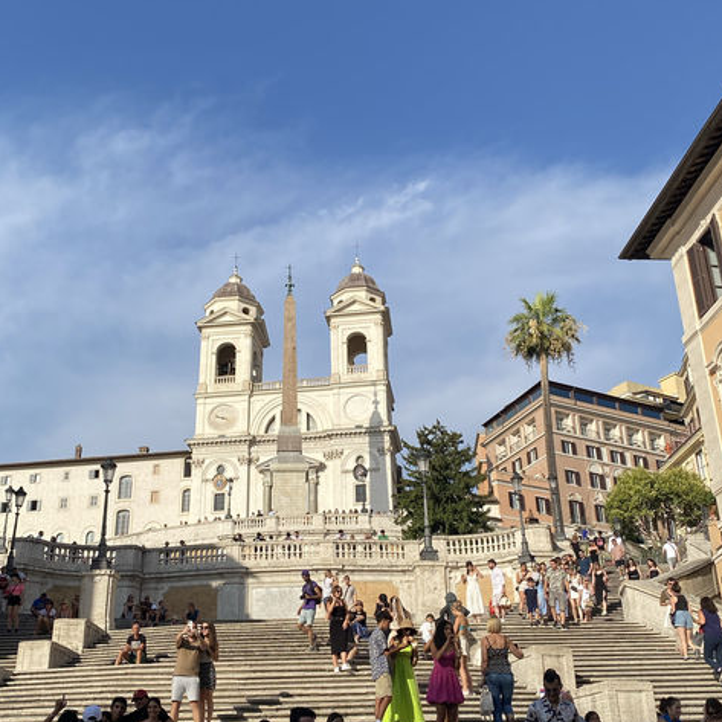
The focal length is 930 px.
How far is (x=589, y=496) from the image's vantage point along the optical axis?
77.0 m

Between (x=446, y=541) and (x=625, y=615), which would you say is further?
(x=446, y=541)

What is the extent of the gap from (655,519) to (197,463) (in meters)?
37.7

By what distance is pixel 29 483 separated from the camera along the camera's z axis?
78.4 metres

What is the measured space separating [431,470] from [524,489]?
29.3 meters

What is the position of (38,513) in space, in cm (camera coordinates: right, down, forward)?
(-2700, 1281, 7681)

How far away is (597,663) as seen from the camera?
1710 centimetres

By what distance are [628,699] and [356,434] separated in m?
61.2

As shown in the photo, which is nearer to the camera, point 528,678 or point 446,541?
point 528,678

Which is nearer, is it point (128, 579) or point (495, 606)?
point (495, 606)

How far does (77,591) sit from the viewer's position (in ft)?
100

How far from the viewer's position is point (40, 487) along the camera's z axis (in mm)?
77959

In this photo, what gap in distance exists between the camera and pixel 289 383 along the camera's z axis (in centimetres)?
6013

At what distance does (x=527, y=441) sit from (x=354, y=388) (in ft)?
50.9

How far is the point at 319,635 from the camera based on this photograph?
20785 millimetres

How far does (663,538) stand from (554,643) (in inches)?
1274

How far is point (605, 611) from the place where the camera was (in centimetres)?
2353

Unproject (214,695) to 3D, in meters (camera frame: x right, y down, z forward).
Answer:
(-2.41, 5.50, 15.14)

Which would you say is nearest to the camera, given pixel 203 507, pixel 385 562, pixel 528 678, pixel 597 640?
pixel 528 678

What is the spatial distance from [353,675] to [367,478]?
55.9m

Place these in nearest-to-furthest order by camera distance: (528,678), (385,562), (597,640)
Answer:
(528,678) → (597,640) → (385,562)

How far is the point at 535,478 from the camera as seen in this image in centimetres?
7639

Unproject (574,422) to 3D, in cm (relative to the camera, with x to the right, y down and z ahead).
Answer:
(1797, 516, 7891)
